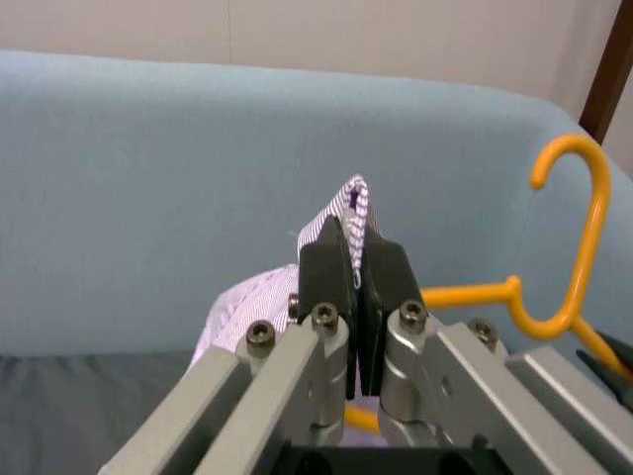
Which one is less deep in the scene, the surface at (63,31) or the surface at (523,47)?
the surface at (63,31)
Which one is less deep in the scene, the surface at (51,22) or the surface at (116,332)?
the surface at (51,22)
how far away is the surface at (370,130) from the camera in this shot
Measure in millimeters.
549 mm
Report the depth value at the surface at (31,142). Measure in millimeters.
460 mm
